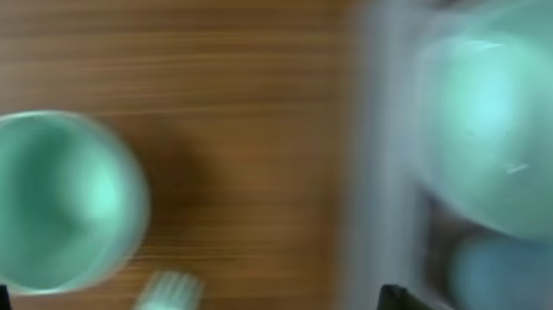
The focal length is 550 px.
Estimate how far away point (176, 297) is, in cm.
30.8
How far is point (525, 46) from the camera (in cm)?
29.4
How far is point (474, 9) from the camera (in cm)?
27.5
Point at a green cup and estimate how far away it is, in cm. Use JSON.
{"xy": [39, 184], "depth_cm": 26.9}
